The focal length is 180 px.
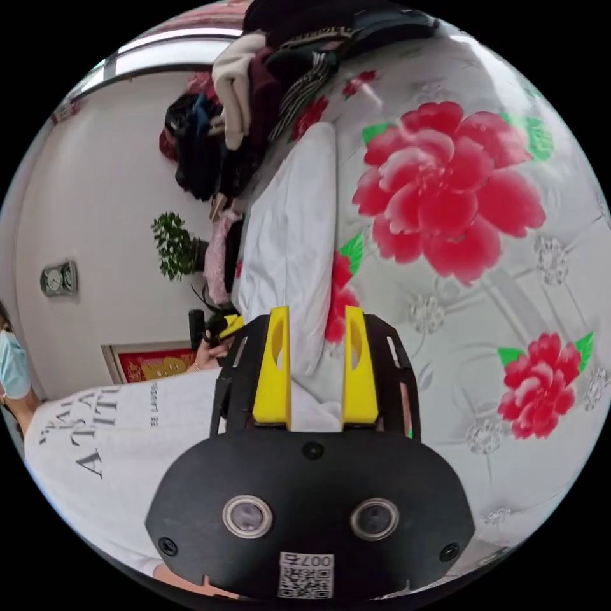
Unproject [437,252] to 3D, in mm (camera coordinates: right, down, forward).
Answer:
(96, -43, 106)

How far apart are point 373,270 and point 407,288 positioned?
0.127 feet

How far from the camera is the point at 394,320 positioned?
14.1cm

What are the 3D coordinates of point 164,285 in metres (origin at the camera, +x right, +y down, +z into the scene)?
(-1.063, -0.194, 1.081)

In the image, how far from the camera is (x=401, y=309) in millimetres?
135

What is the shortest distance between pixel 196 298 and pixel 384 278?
1430 mm

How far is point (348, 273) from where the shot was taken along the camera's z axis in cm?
18.4

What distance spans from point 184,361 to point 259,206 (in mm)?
1775

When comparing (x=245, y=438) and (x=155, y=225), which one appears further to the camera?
(x=155, y=225)

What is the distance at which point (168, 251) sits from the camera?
756 millimetres

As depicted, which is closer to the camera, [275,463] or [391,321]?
[275,463]

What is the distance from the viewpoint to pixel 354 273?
17.7cm

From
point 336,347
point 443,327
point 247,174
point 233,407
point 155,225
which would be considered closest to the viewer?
point 233,407

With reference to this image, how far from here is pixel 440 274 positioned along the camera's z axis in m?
0.107

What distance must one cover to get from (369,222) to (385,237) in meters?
0.026

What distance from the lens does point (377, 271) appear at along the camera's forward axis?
153 millimetres

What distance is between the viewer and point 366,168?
149 millimetres

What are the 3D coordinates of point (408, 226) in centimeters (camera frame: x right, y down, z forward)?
(8.4, -7.0, 12.4)

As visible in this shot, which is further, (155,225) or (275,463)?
(155,225)

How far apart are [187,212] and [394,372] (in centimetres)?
143.2

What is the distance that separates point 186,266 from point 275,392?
3.290ft

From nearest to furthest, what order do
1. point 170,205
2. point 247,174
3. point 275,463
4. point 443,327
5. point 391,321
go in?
point 275,463, point 443,327, point 391,321, point 247,174, point 170,205

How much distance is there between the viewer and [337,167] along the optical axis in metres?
0.184
